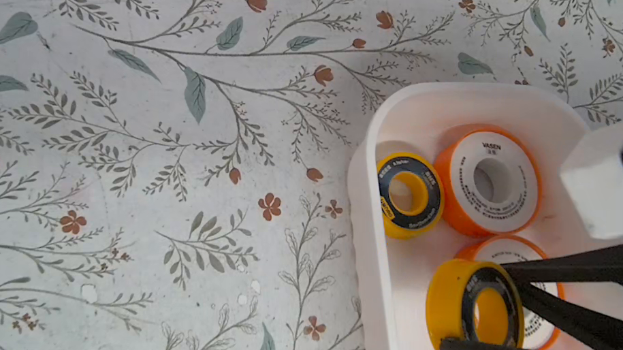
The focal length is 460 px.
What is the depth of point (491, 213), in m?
0.31
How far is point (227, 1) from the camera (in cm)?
34.3
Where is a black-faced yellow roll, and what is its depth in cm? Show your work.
Location: (407, 173)
Endpoints: (404, 153), (417, 235)
Apparent size = √((417 − 404)² + (235 − 153)²) = 83 px
Real size ≈ 5.3 cm
Distance = focal length × real size / apparent size = 460 × 5.3 / 83 = 29.4 cm
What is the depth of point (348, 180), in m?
0.31
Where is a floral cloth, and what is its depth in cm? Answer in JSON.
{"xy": [35, 35], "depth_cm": 31.0}
